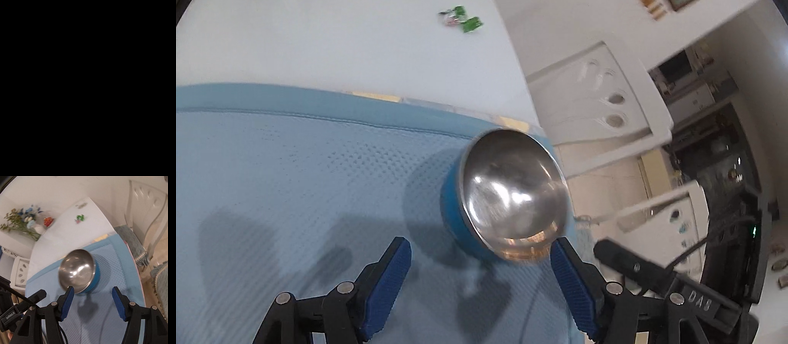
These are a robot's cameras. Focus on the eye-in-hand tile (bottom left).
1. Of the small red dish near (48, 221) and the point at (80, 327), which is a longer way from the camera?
small red dish near (48, 221)
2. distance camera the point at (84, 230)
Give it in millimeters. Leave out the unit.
363
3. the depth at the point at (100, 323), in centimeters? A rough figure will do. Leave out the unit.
16
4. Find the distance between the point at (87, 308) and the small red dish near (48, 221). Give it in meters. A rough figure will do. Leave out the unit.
0.78
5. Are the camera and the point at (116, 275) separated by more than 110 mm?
Yep
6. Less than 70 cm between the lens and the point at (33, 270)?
Yep
